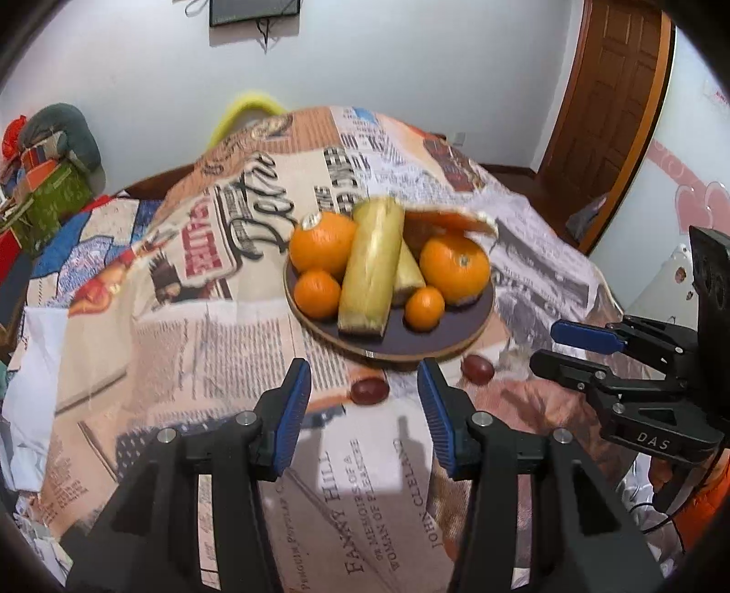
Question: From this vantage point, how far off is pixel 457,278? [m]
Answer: Approx. 0.217 m.

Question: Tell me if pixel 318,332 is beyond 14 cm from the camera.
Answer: Yes.

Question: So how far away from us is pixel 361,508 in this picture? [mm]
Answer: Approx. 130 mm.

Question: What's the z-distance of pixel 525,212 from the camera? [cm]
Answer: Approx. 39.7 cm.

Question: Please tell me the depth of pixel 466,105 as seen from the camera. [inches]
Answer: Approx. 54.5 in.

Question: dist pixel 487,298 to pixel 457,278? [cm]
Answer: Approx. 4.7 cm.

